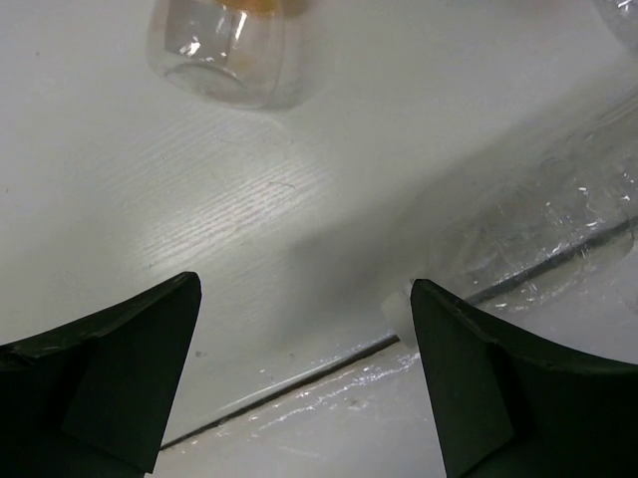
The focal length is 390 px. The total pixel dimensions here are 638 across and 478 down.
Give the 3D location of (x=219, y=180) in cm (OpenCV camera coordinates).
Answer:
(-6.1, -3.8, 24.2)

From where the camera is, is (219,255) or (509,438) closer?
(509,438)

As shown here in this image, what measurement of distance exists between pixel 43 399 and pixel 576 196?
0.258 metres

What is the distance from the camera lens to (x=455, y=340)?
0.102 metres

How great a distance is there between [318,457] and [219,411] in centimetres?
7.1

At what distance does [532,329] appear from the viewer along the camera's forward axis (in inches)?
9.12

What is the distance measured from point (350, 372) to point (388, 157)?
13.5 centimetres

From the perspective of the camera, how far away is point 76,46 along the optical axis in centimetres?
24.1

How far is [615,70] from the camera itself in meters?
0.216

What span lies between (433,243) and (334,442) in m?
0.142

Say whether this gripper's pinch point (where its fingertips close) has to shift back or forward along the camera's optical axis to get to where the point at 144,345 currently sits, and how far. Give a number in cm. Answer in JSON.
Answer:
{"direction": "back", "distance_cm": 4.4}

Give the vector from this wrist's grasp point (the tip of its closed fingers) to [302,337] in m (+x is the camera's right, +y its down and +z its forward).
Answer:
(-0.004, 0.043, 0.099)

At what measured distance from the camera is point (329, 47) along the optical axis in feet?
0.748

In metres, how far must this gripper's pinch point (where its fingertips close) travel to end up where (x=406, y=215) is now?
0.108

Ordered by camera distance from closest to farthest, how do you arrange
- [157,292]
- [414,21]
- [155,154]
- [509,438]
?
[509,438] → [157,292] → [414,21] → [155,154]

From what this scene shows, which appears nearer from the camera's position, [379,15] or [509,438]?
[509,438]

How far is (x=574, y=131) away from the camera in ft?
0.725

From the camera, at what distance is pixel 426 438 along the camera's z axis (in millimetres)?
245

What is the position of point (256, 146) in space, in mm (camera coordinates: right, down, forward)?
(-38, -58, 238)

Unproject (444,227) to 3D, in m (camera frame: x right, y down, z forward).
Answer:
(0.075, -0.009, 0.233)

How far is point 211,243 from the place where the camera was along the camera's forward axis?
247 millimetres

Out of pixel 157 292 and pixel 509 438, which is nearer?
pixel 509 438

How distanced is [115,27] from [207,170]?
4.11 inches

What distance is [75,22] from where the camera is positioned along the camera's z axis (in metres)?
0.240

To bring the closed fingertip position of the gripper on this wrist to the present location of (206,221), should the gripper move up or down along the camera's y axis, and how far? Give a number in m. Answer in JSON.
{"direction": "up", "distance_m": 0.030}

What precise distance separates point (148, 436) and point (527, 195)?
222mm

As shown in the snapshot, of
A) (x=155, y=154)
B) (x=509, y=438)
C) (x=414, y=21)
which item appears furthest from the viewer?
(x=155, y=154)
